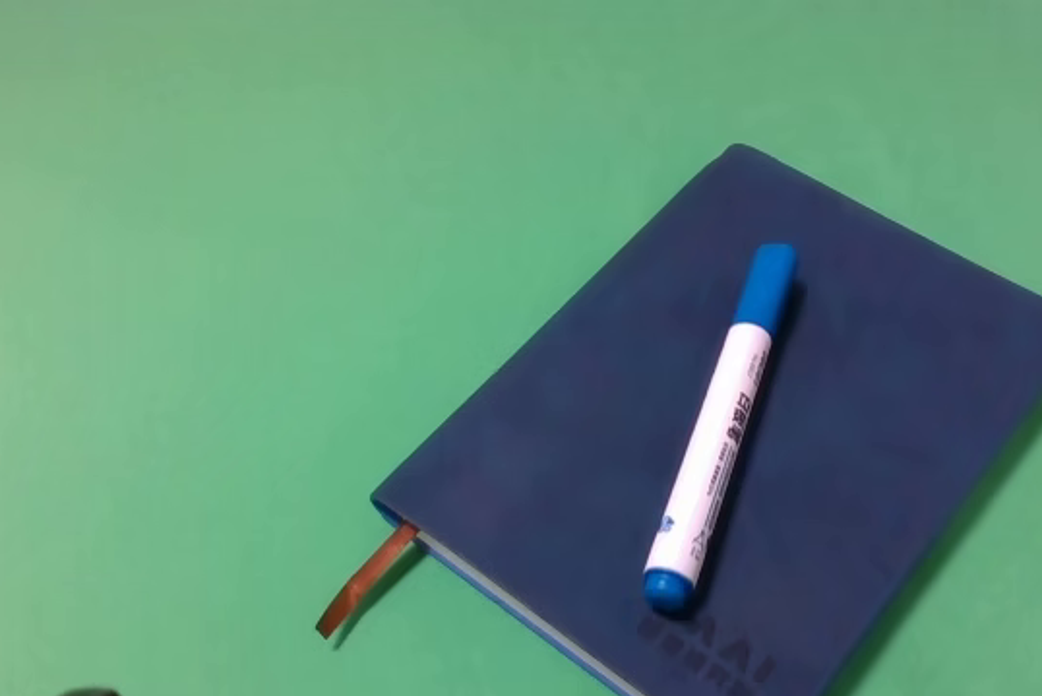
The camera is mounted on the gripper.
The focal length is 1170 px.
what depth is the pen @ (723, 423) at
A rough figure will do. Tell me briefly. Maybe 15 in.
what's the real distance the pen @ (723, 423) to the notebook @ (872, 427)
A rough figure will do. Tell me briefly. roughly 2 in
